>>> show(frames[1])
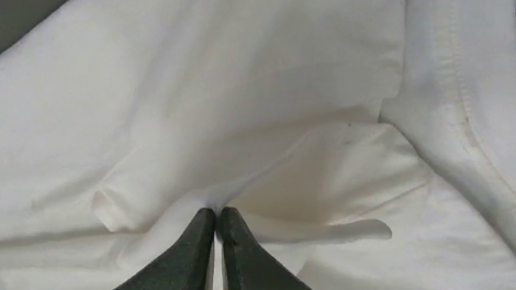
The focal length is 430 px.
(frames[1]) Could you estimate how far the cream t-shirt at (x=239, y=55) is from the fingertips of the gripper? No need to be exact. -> Around 9 cm to the cream t-shirt at (x=239, y=55).
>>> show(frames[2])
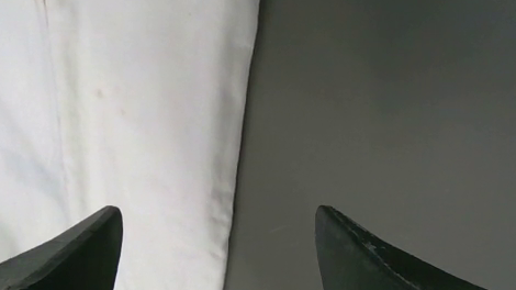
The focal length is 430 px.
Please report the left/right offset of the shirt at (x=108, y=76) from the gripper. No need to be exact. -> Close to 6 cm left.
